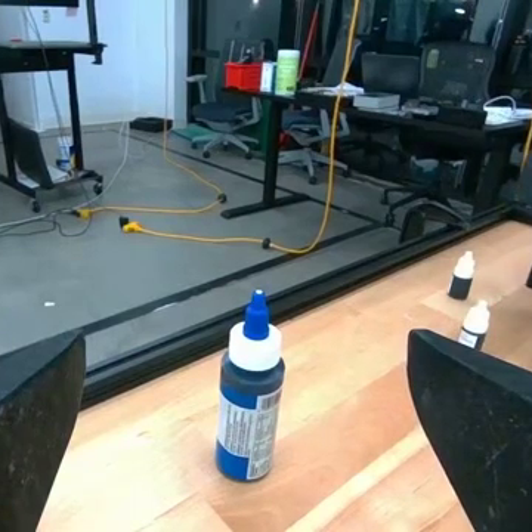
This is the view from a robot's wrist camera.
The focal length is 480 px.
Question: Distance of the blue-capped bottle seen at (251, 364) from the lens?
(a) 24.4 cm
(b) 11.6 cm
(c) 5.5 cm
Answer: a

Question: Determine whether the blue-capped bottle seen at (251, 364) is narrower than 5 cm.
(a) Yes
(b) No
Answer: a

